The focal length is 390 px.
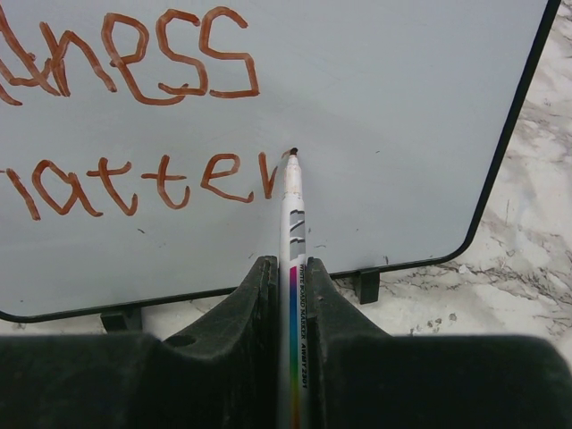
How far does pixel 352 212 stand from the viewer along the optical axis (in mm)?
219

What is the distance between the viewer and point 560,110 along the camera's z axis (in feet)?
1.08

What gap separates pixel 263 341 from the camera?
7.1 centimetres

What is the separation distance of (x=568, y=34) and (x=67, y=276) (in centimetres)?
46.3

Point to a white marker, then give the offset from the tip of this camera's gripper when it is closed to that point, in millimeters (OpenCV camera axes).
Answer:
[294, 232], offset (0, -13, 2)

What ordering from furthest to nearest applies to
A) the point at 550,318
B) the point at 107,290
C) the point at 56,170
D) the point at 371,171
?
1. the point at 550,318
2. the point at 107,290
3. the point at 371,171
4. the point at 56,170

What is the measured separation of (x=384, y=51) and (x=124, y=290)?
7.59 inches

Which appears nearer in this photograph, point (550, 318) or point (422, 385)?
point (422, 385)

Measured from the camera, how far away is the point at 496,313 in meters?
0.28

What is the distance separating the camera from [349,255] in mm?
241

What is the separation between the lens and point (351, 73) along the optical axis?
0.17 meters

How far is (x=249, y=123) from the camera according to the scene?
175mm

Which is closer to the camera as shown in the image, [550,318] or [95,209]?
[95,209]

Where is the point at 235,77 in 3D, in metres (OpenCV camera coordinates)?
(-0.021, -0.056, 0.161)

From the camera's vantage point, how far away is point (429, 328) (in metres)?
0.28

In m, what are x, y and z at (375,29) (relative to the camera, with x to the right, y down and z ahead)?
(0.036, -0.074, 0.153)

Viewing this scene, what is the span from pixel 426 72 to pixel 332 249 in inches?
4.48
